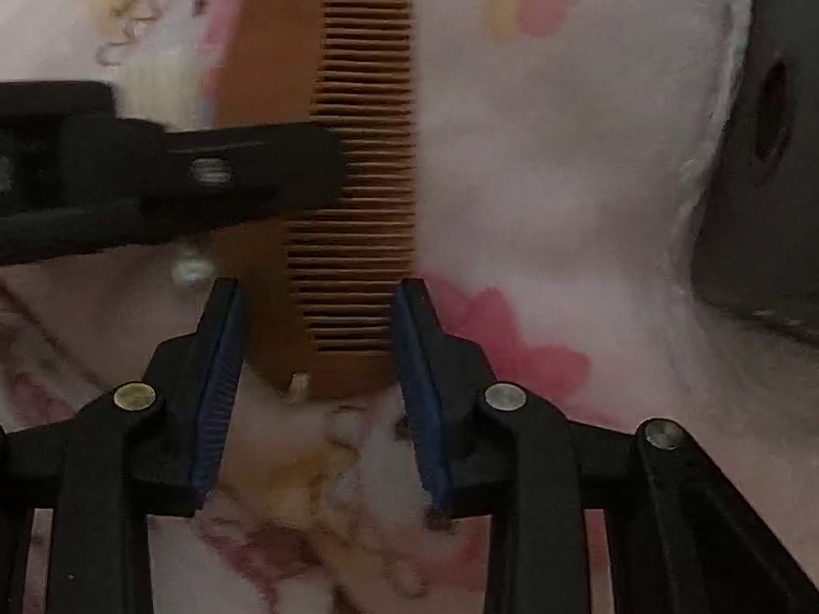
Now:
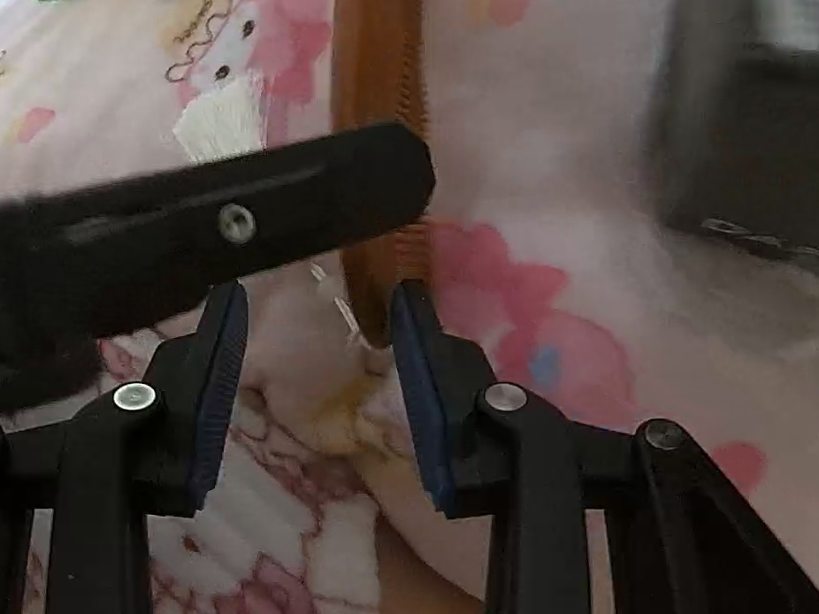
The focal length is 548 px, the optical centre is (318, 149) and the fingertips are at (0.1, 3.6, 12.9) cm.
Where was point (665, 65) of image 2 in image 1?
[727, 111]
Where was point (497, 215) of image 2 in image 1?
[507, 272]
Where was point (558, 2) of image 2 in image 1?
[602, 11]
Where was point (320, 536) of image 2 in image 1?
out of view
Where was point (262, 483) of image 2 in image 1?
[205, 562]
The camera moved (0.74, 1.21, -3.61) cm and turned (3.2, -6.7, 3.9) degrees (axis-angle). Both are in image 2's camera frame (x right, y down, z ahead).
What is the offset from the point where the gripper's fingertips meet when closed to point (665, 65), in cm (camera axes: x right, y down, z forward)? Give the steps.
Same point in image 1: (727, 111)
Lens distortion: too large to triangulate
Depth by eye ≈ 12.0 cm
Right of the camera ≈ 9.0 cm
Down from the camera ≈ -2.2 cm
From the fingertips = (right, down, depth) − fingertips = (9.0, -2.2, 12.0) − (0.1, 3.6, 12.9) = (8.9, -5.8, -0.9) cm
If I closed now, would that point be between the fingertips? no
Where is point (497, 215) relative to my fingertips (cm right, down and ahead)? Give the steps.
Same point in image 1: (507, 272)
Lens distortion: small
Without the rotation = (507, 272) rotated by (-3.2, 6.7, -3.9) degrees = (595, 295)
Disparity in x = 595 − 497 = 98 px
Pixels from centre = 595 − 318 = 277 px
Depth = (focal length × move right − pixels from centre × move ahead) / disparity = (548 × 0.74 − 277 × (-3.61)) / 98 = (405.52 − (-999.97)) / 98 = 1405.49 / 98 = 14.3 cm
Right of the camera ≈ 4.9 cm
Down from the camera ≈ 1.8 cm
From the fingertips = (right, down, depth) − fingertips = (4.9, 1.8, 14.3) − (0.1, 3.6, 12.9) = (4.8, -1.8, 1.4) cm
If I closed now, would that point be between the fingertips? no
